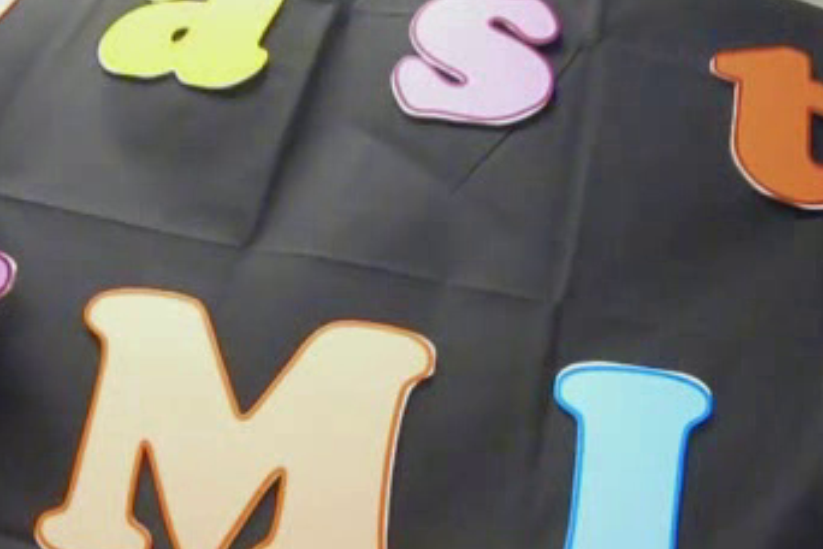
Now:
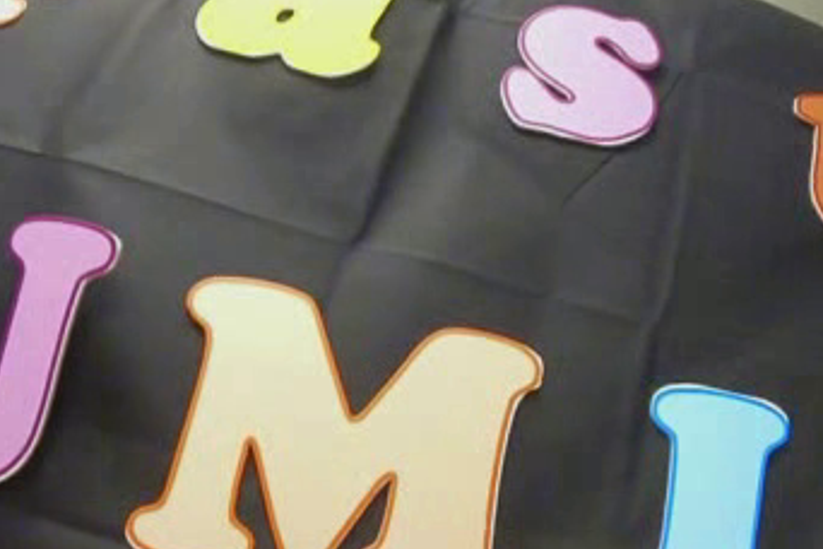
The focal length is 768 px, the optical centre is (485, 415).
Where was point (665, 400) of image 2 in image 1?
[570, 380]
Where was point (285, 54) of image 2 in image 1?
[178, 71]
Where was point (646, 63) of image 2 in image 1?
[543, 38]
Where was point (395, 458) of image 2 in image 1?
[284, 454]
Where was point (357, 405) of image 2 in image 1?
[246, 403]
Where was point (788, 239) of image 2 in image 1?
[707, 204]
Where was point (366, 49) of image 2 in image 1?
[256, 57]
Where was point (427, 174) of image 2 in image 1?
[318, 172]
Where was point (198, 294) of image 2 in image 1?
[95, 307]
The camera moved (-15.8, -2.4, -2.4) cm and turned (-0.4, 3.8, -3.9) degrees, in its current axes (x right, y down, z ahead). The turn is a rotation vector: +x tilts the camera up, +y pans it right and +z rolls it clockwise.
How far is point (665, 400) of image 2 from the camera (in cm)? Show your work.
In image 1: (570, 380)
Lens distortion: small
Without the rotation = (570, 380) rotated by (0.4, -3.8, 3.9) degrees = (521, 379)
Parallax in x = 521 - 665 = -144 px
Pixels from centre = 521 - 485 = 36 px
Depth = (focal length · move right - pixels from centre · move ahead) / parallax = (768 · (-15.8) - 36 · (-2.4)) / (-144) = (-12134.4 - (-86.4)) / (-144) = -12048 / (-144) = 83.7 cm
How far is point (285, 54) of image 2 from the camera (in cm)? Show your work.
In image 1: (178, 71)
Lens distortion: too large to triangulate
Depth ≈ 80.6 cm
